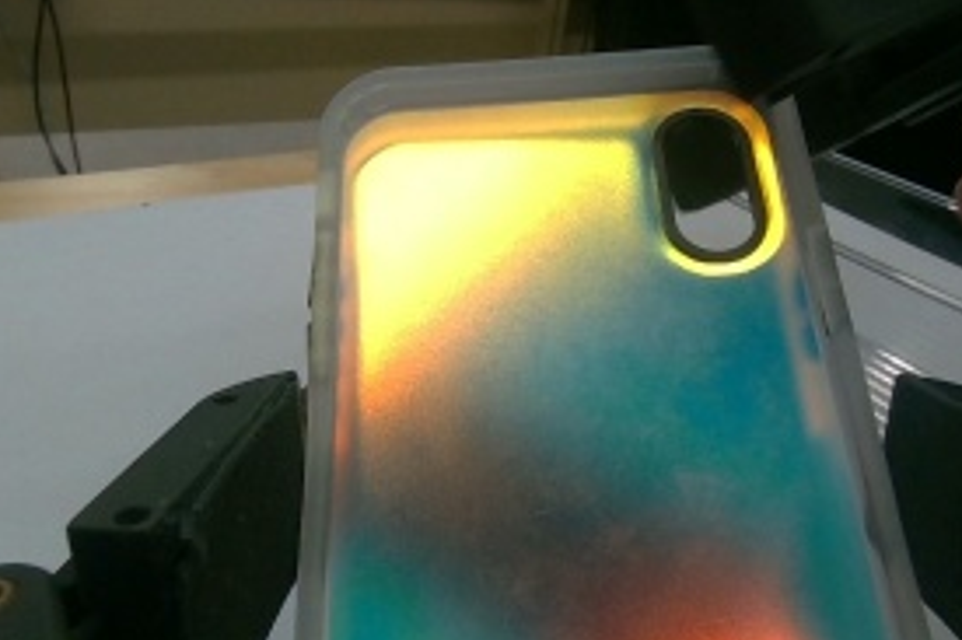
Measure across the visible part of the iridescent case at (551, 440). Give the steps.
Actual span ~ 6.4 cm
Opposite edges: (309, 440), (872, 440)
Apparent span = 872 - 309 = 563 px
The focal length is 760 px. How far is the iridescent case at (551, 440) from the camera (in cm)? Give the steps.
Distance from the camera = focal length * actual span / apparent span = 760 * 6.4 / 563 = 8.6 cm
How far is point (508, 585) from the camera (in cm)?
8.1
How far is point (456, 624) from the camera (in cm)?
7.9
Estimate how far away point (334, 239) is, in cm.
9.9
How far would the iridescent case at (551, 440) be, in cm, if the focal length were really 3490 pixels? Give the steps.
Distance from the camera = focal length * actual span / apparent span = 3490 * 6.4 / 563 = 39.7 cm
